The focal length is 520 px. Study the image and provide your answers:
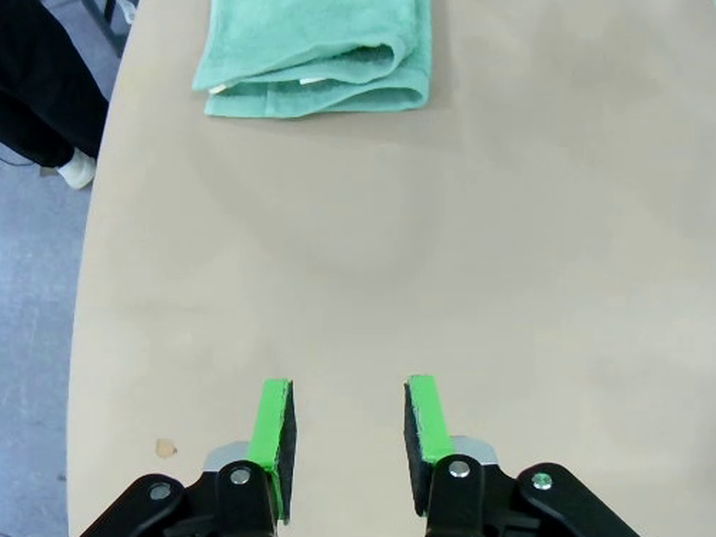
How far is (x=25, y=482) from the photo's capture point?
4.305 ft

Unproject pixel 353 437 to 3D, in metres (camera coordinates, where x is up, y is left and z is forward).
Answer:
(-0.125, 0.003, 0.370)

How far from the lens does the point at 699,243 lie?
36.1 cm

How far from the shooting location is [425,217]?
15.34 inches

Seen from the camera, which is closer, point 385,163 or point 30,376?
point 385,163

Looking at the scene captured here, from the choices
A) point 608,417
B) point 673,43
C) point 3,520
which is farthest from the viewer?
point 3,520

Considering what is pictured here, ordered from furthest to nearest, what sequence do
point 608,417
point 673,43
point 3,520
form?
point 3,520, point 673,43, point 608,417

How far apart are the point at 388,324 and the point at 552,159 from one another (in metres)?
0.184

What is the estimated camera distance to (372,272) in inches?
15.25

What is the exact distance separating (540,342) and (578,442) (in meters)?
0.082

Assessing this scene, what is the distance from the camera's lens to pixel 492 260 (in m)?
0.379

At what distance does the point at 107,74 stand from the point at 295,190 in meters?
1.456

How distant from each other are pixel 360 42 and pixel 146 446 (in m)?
0.369

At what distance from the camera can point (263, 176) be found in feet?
1.343

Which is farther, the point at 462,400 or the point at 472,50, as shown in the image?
the point at 472,50

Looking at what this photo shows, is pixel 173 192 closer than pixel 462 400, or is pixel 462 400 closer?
pixel 462 400

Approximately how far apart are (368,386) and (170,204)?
0.220 meters

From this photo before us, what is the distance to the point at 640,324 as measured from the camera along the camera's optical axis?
0.358 m

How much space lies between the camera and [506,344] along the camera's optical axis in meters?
0.368

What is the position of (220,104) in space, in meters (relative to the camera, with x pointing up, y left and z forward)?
(0.141, 0.118, 0.422)

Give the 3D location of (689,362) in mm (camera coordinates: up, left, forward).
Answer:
(-73, -262, 348)

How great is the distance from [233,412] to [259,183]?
0.182 m

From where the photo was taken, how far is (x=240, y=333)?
391 millimetres
